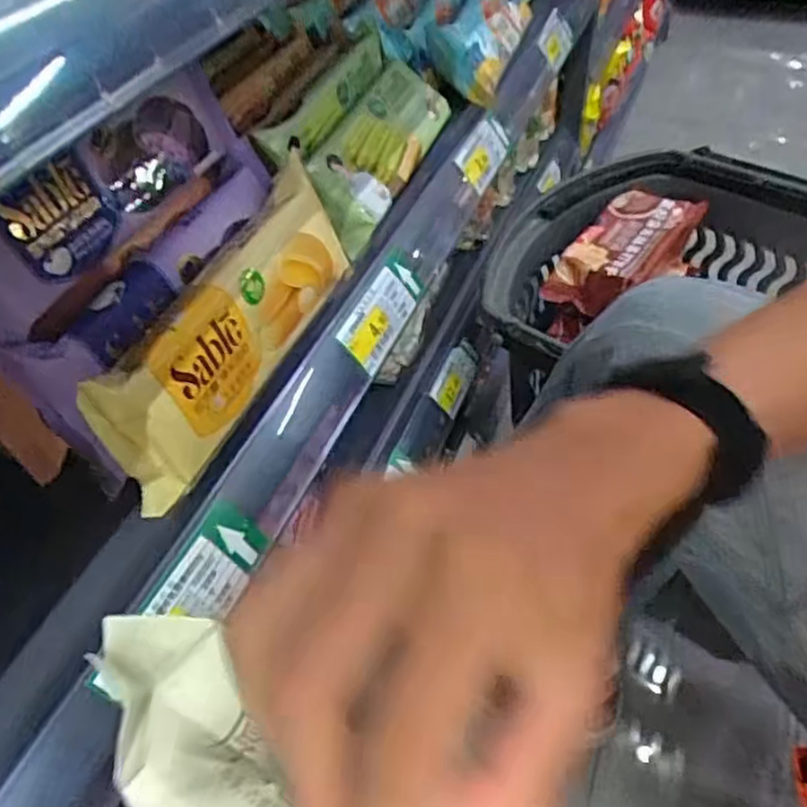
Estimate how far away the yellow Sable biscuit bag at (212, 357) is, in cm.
36.3
